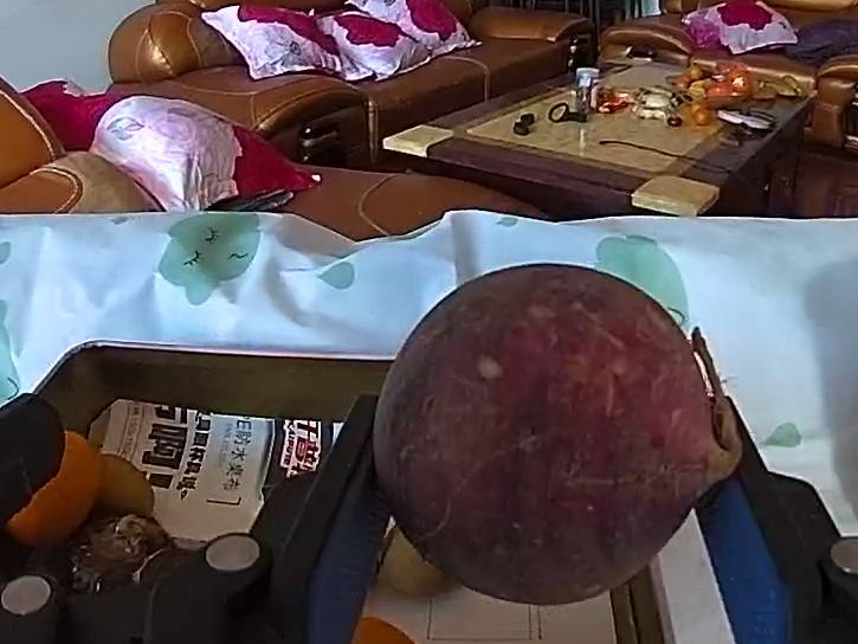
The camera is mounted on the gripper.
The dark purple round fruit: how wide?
47 mm
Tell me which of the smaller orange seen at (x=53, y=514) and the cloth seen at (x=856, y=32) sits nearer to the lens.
Pretty sure it's the smaller orange.
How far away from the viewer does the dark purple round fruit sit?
The camera is 89 mm from the dark purple round fruit.
